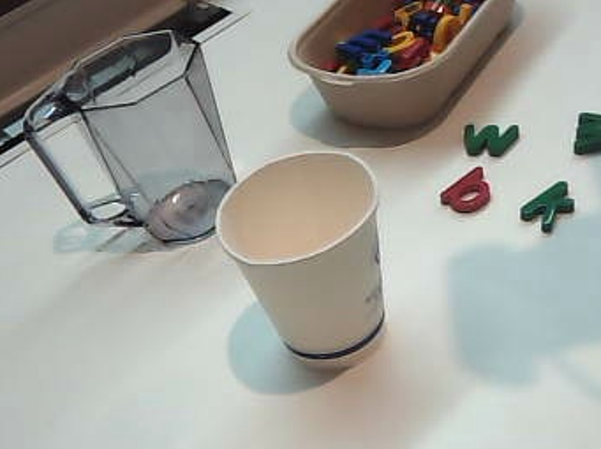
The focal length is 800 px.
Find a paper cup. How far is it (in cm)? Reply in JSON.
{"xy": [296, 224], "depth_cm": 39.0}
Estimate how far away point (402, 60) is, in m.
0.509
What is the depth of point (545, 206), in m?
0.424
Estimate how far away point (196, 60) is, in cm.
42.7
